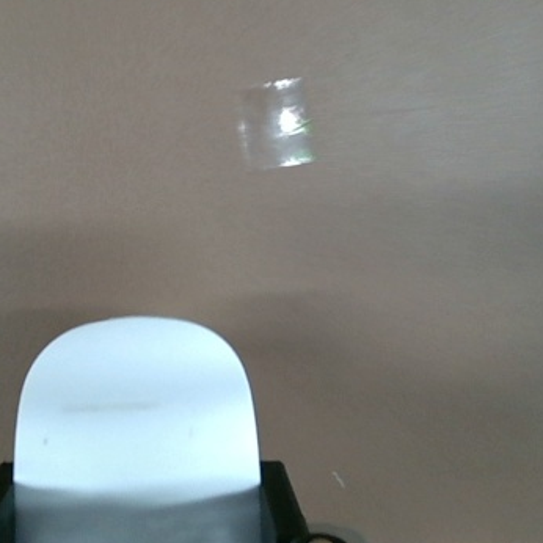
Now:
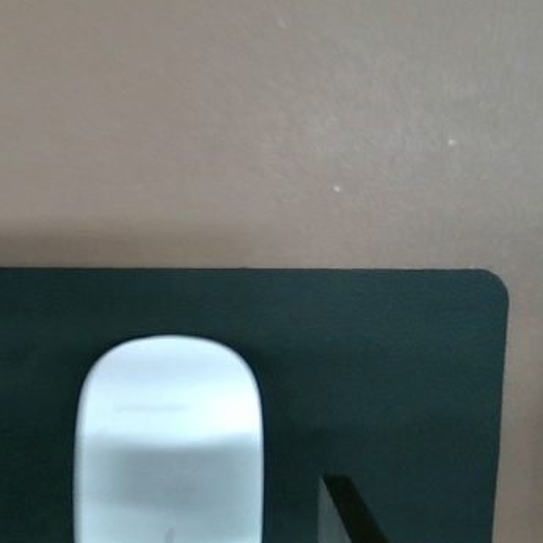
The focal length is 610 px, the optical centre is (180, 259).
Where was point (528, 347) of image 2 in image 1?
out of view
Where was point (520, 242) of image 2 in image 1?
out of view
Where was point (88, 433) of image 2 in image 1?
out of view
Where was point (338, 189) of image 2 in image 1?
out of view
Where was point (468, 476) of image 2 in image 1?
out of view
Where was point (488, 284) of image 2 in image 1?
out of view
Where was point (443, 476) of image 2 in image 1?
out of view
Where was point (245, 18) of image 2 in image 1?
out of view
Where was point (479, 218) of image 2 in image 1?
out of view
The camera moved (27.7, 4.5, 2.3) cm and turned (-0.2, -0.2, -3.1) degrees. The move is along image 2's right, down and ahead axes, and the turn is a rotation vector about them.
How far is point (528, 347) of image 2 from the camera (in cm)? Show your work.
Same point in image 1: out of view, so can't triangulate
Estimated depth ≈ 20.9 cm
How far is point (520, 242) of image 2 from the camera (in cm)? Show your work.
Same point in image 1: out of view, so can't triangulate
Estimated depth ≈ 20.4 cm
